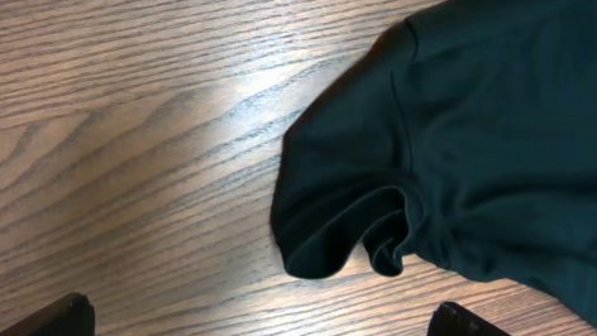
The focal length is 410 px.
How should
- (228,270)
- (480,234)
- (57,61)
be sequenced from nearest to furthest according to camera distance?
(57,61) < (228,270) < (480,234)

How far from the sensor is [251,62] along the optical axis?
0.763 ft

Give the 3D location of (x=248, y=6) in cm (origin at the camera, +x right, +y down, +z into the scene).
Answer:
(-2.8, -9.0, 22.9)

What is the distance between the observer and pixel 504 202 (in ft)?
0.897

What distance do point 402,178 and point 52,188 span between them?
19.5 centimetres

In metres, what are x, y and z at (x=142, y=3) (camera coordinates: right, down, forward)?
(-0.085, -0.089, 0.216)

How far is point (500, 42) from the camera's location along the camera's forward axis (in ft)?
0.857

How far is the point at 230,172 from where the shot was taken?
0.236 meters

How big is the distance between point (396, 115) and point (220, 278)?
0.142 metres

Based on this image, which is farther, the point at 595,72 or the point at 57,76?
the point at 595,72

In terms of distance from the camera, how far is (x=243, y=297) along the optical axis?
0.245 meters

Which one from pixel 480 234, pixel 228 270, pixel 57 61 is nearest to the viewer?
pixel 57 61

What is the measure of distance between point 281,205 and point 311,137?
44 millimetres

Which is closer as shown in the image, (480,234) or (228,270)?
(228,270)

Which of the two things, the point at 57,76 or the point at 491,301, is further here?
the point at 491,301

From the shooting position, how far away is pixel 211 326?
0.242m

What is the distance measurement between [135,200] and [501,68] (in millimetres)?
234

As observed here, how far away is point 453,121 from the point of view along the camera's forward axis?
26.0 cm

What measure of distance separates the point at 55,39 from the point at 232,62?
0.311 feet

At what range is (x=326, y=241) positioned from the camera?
22.6 centimetres

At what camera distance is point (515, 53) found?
10.46 inches

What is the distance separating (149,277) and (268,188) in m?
0.086

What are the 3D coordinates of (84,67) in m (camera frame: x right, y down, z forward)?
(-0.116, -0.054, 0.212)
